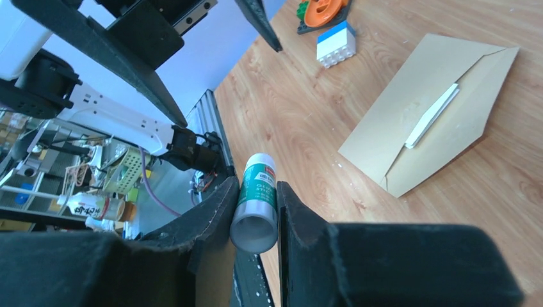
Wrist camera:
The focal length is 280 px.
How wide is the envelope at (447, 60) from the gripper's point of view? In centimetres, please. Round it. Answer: 22 centimetres
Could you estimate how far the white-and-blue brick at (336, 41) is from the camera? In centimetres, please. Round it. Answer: 49 centimetres
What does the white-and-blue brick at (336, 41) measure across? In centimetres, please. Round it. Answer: 8 centimetres
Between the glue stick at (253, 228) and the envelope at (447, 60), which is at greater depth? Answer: the envelope
